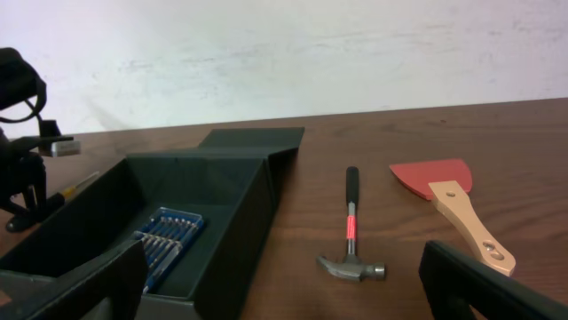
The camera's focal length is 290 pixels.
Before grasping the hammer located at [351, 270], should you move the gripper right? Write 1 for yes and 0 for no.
1

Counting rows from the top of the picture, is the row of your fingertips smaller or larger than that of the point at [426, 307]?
The row number is smaller for the fingertips.

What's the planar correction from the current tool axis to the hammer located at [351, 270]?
Aligning the claw with the hammer located at [351, 270] in gripper coordinates takes 0.065 meters right and 0.135 meters down.

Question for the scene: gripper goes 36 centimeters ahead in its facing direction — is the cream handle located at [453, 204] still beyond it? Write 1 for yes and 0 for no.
0

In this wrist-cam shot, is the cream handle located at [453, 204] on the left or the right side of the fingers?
It's right for the cream handle located at [453, 204].

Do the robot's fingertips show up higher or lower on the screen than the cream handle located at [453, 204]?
The robot's fingertips are lower in the 2D image.

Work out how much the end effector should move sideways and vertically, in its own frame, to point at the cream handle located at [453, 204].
It's 0.188 meters right and 0.105 meters down in the gripper's frame.

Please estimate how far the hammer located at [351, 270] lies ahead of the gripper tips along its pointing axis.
Approximately 0.129 meters.

